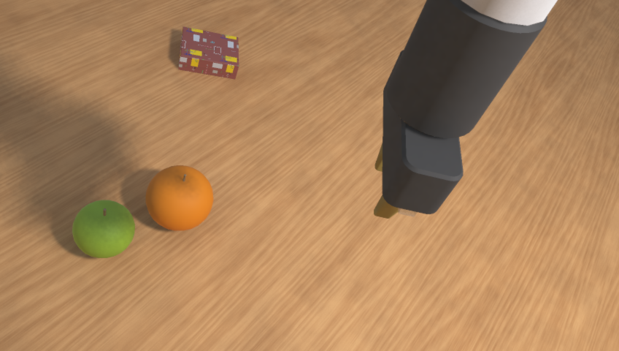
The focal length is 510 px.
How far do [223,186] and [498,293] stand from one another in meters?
0.389

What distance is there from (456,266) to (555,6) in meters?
0.899

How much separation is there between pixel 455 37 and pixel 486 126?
70.2 cm

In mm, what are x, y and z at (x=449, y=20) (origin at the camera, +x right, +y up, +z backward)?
(63, 70, -232)

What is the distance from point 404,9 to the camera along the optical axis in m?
1.034

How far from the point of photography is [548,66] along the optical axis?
1.085 metres

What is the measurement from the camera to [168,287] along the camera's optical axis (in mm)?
546

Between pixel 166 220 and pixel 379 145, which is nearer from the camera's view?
pixel 166 220

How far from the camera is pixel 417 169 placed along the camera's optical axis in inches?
10.37

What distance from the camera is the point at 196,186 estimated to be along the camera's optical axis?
55.2 cm

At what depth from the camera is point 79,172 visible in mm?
592

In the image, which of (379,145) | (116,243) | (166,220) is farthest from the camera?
(379,145)

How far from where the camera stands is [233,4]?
34.15 inches

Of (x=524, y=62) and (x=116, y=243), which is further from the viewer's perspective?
(x=524, y=62)

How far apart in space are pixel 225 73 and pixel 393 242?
0.341 metres

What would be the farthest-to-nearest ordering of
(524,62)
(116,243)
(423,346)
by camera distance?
(524,62) → (423,346) → (116,243)

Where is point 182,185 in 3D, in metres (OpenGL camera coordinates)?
(-0.135, -0.010, -0.545)

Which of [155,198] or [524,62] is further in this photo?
[524,62]

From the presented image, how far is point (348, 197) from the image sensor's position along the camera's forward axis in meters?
0.699

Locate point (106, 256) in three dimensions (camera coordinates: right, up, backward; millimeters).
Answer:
(-205, -81, -518)

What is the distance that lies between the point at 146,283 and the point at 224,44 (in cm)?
38.0

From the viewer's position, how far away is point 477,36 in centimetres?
22.9
